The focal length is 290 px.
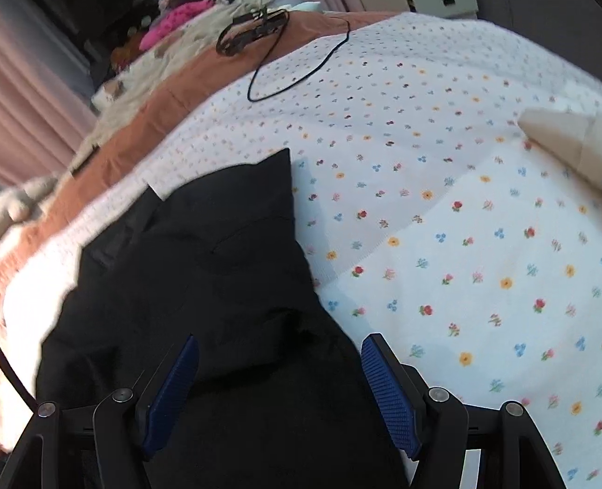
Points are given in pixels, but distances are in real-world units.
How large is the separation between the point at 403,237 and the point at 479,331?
0.097 meters

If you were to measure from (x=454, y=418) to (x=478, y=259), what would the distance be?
0.155 metres

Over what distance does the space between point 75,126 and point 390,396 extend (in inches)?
63.42

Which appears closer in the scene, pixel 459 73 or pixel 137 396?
pixel 137 396

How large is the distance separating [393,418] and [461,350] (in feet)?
0.359

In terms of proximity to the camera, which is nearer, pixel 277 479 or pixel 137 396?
pixel 137 396

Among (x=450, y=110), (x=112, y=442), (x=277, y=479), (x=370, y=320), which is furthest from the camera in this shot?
(x=450, y=110)

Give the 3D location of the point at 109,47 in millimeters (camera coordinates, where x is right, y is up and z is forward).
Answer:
(-1088, 1209, 1193)

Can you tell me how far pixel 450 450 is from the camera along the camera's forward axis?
0.053 meters

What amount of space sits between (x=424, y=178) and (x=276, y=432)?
0.787ft

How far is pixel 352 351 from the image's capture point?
184 millimetres

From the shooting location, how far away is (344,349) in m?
0.186

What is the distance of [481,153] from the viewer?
23.6 cm

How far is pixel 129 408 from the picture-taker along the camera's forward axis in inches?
2.47

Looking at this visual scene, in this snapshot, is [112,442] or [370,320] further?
[370,320]

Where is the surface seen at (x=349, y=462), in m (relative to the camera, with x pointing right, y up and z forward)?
(0.031, -0.125, 0.137)

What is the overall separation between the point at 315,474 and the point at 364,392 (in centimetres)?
6.0

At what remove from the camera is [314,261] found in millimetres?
257

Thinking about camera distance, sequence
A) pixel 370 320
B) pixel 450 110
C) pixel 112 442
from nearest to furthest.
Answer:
pixel 112 442 → pixel 370 320 → pixel 450 110

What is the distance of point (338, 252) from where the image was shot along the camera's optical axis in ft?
0.828

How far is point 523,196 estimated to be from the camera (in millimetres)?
193

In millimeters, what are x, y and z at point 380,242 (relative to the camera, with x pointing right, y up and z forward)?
(65, 2, 238)

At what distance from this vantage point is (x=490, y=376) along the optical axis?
0.462ft
